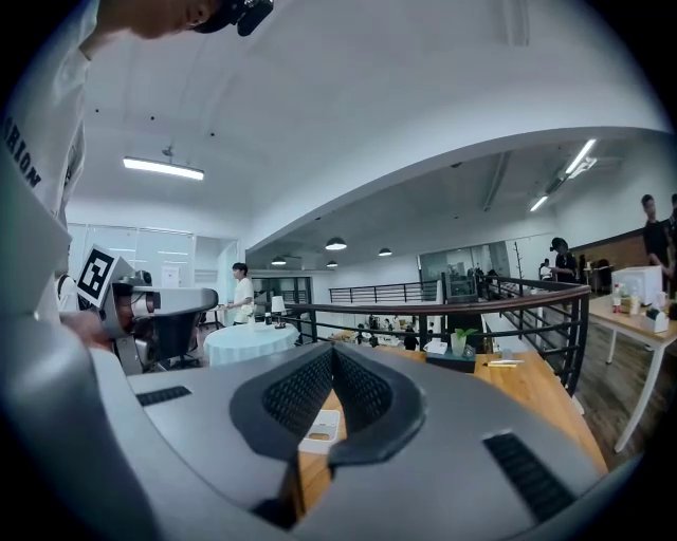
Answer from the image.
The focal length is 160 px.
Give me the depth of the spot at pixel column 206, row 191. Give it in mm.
Somewhere near 2567 millimetres.
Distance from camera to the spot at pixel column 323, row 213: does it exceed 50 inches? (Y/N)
Y
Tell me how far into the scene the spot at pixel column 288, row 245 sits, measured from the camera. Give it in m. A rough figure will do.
Roughly 6.10 metres.
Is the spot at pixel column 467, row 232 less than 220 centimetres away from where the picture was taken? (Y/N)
N
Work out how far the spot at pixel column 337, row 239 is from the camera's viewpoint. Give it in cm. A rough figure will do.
Its depth is about 377 centimetres.
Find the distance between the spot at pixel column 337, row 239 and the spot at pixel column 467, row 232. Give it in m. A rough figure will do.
Roughly 4.31 metres in a straight line.
